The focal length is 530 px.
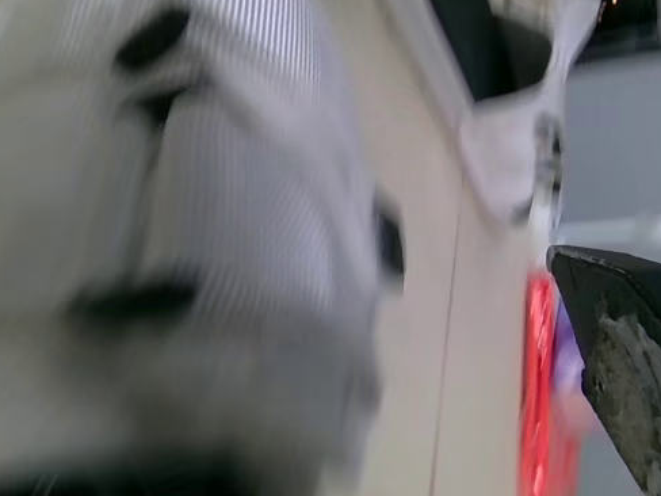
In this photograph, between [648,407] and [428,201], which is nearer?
[648,407]

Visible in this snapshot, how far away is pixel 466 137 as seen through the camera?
1.024 feet

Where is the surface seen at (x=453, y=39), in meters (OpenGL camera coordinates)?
(0.064, 0.109, -0.272)

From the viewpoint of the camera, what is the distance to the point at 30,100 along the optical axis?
0.09m

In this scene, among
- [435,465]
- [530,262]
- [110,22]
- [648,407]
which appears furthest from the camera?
[530,262]

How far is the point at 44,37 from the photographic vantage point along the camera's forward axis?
0.10 m

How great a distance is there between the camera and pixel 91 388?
0.08 metres

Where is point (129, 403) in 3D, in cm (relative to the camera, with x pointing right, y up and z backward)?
(-3.1, -2.4, -8.2)

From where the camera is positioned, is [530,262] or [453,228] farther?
[530,262]

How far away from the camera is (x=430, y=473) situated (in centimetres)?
27.6

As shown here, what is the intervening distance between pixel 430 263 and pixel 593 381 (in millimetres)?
196

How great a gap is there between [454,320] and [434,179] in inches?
3.34

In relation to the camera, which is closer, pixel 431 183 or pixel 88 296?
pixel 88 296

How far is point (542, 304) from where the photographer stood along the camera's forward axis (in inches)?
18.39

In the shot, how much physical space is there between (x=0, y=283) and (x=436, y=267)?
0.772 ft

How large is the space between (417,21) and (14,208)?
0.715 ft

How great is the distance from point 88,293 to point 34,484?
0.091 ft

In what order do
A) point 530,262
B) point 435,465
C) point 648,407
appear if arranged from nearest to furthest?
point 648,407, point 435,465, point 530,262

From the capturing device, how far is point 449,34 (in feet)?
0.88

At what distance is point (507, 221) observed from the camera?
390mm

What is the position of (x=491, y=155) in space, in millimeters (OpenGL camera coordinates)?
(99, 57, -324)

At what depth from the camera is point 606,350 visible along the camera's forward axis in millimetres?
83

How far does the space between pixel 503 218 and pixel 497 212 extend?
0.02 meters
